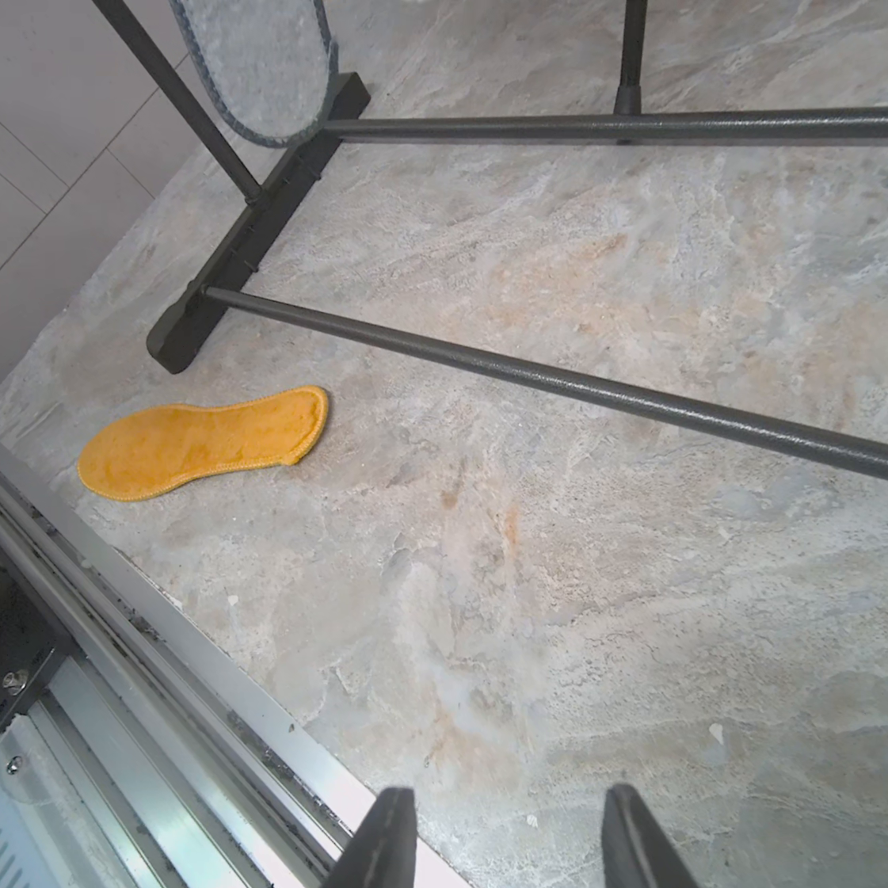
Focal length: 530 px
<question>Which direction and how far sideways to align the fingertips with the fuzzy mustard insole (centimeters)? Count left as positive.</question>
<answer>25.5</answer>
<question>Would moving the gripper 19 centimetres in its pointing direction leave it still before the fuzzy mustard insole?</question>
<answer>yes</answer>
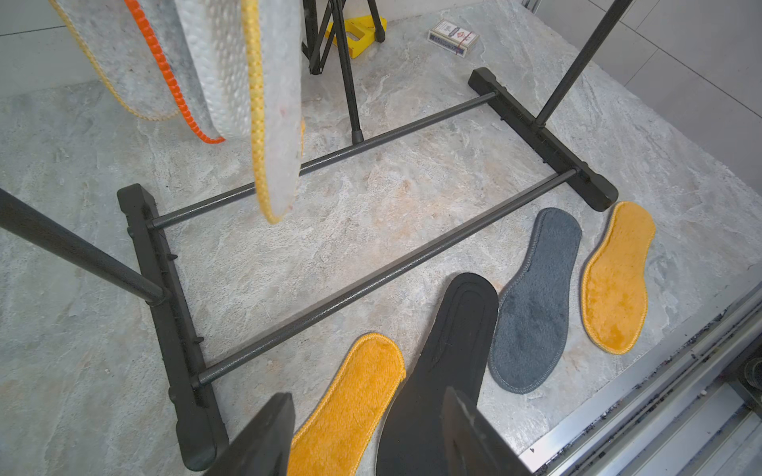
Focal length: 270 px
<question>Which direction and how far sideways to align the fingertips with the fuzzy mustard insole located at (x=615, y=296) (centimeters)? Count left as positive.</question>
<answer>-31.1</answer>
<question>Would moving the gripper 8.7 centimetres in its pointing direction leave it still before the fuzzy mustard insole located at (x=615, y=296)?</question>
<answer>yes</answer>
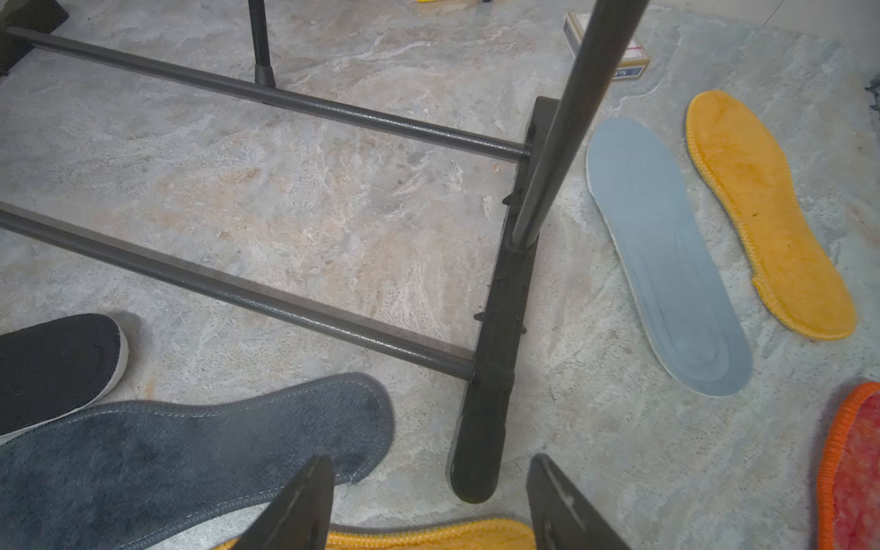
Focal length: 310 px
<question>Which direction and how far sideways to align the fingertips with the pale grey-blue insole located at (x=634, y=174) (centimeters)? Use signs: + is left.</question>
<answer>-19.2</answer>
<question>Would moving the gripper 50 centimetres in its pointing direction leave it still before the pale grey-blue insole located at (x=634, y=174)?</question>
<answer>no</answer>
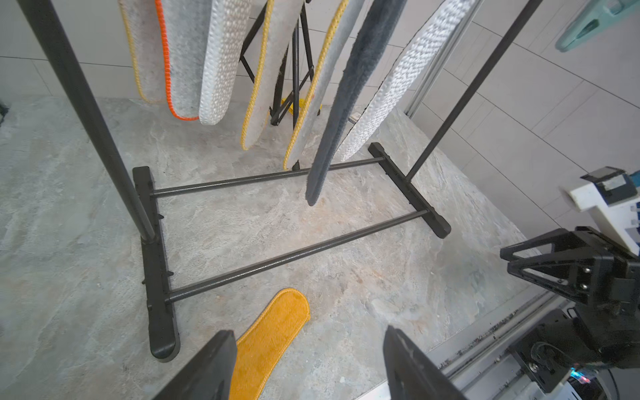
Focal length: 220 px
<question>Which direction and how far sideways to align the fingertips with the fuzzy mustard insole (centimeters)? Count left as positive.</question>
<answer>6.4</answer>
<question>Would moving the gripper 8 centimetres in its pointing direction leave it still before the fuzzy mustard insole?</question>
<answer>yes</answer>
